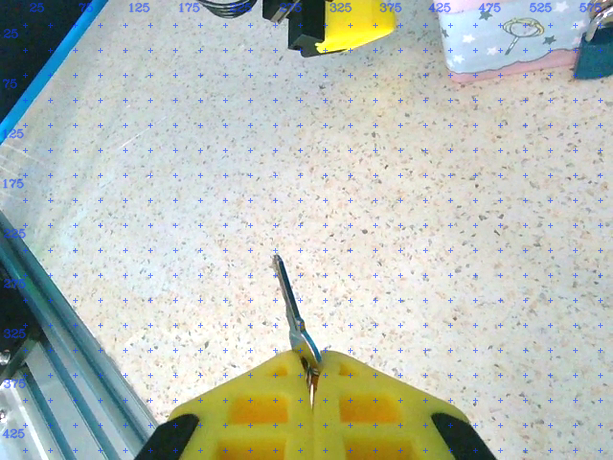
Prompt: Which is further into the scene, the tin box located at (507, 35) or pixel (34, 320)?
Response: Seen from the camera, of the tin box located at (507, 35) and pixel (34, 320) the further one is pixel (34, 320).

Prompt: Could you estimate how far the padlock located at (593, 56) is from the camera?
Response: Measured from the camera, the padlock located at (593, 56) is 20.8 centimeters away.

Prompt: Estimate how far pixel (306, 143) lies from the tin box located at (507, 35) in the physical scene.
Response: Pixel (306, 143) lies at a distance from the tin box located at (507, 35) of about 14.7 centimeters.

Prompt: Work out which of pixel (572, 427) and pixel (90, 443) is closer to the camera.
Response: Looking at pixel (572, 427) and pixel (90, 443), the camera sits closer to pixel (572, 427).

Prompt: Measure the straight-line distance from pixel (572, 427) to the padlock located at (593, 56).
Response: The segment joining pixel (572, 427) and the padlock located at (593, 56) has a length of 19.6 centimeters.

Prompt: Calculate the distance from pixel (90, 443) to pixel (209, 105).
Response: Straight-line distance, pixel (90, 443) to pixel (209, 105): 30.1 centimeters.

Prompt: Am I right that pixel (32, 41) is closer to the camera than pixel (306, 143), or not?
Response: no

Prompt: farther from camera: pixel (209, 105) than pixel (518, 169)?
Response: yes

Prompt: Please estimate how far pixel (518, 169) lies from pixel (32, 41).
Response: Measured point to point, pixel (518, 169) and pixel (32, 41) are 71.4 centimeters apart.

